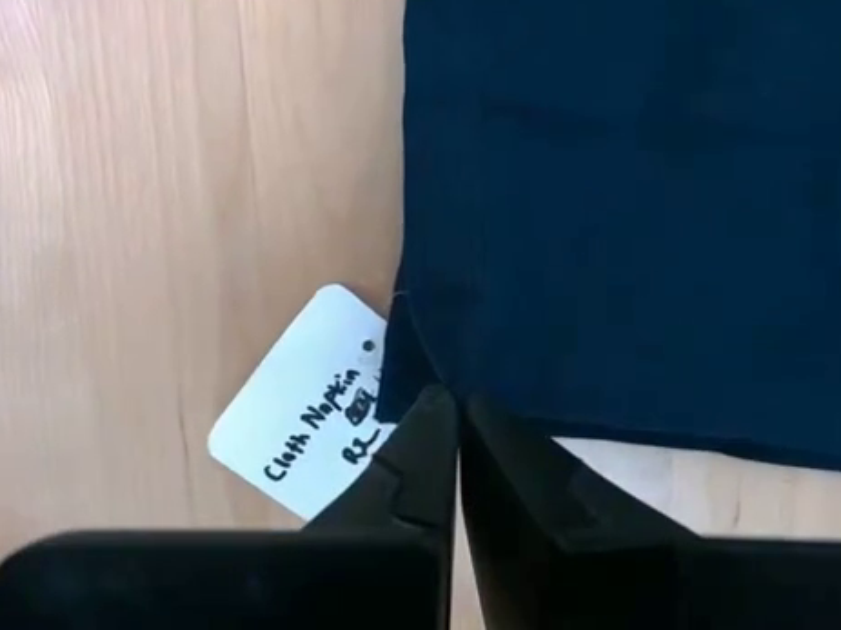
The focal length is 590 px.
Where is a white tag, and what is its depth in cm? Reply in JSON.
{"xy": [296, 436], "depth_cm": 14.4}
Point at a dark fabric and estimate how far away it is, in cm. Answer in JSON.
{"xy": [691, 273], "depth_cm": 13.2}
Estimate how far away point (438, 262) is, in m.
0.134
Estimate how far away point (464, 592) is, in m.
0.149
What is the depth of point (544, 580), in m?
0.061
